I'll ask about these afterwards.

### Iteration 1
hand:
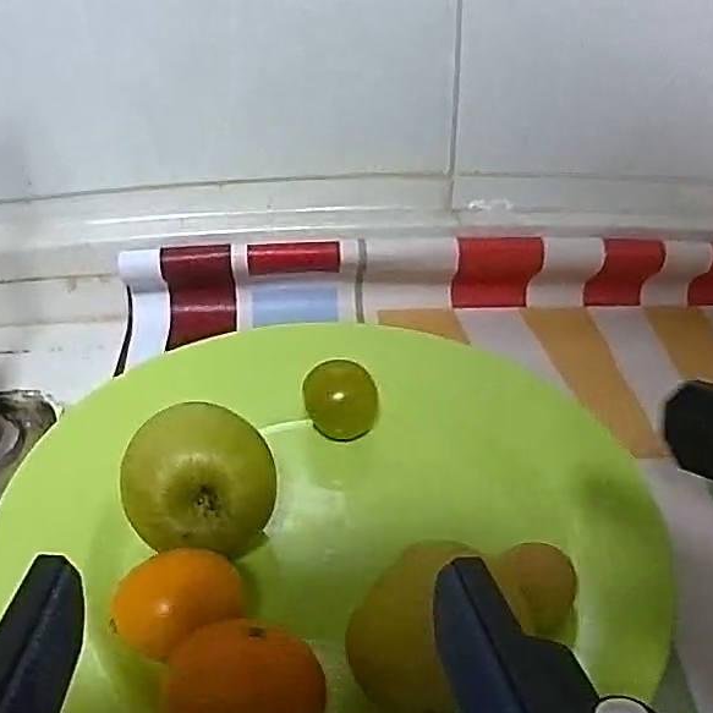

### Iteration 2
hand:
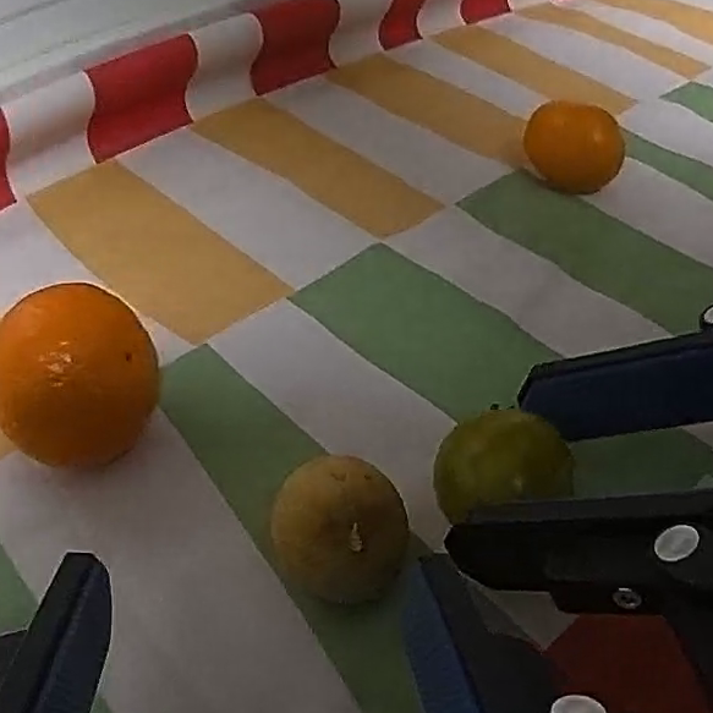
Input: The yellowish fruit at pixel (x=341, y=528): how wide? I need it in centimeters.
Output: 2.7 cm
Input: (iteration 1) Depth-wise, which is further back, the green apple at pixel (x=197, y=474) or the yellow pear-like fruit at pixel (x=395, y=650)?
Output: the green apple
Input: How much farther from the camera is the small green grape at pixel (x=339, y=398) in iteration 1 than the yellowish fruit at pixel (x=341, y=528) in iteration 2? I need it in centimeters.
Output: 13.9 cm
